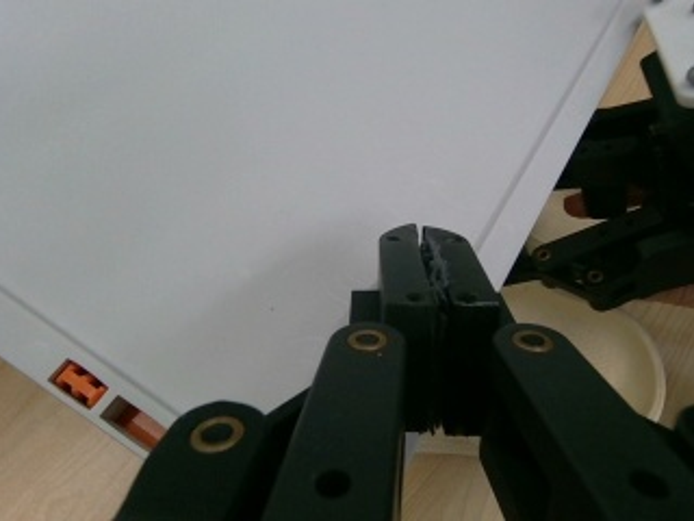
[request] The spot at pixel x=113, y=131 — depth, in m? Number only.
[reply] 0.117
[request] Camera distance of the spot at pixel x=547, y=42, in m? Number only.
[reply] 0.148
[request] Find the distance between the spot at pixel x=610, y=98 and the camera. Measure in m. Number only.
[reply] 0.386
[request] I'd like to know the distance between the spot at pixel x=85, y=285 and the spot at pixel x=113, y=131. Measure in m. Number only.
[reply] 0.040
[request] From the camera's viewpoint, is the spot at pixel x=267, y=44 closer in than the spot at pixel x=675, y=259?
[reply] Yep.
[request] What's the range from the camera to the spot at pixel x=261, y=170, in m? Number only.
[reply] 0.119
